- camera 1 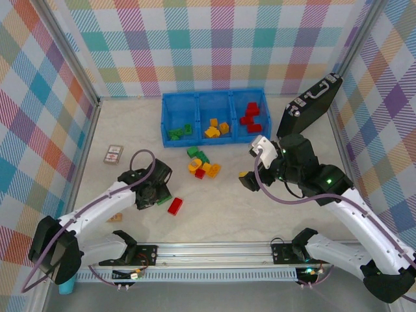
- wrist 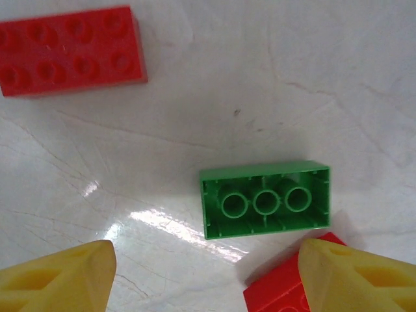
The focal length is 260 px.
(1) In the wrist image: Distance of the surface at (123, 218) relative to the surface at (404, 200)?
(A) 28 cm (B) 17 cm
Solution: (B) 17 cm
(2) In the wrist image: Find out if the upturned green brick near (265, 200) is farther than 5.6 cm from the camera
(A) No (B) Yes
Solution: (B) Yes
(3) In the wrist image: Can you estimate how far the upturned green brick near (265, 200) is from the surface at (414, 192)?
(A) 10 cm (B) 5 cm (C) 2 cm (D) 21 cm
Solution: (A) 10 cm
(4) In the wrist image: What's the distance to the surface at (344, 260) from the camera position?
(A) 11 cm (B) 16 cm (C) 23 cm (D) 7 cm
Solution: (D) 7 cm
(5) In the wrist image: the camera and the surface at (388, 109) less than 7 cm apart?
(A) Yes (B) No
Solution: (B) No
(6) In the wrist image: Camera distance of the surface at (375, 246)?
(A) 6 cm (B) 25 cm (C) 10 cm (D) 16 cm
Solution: (D) 16 cm
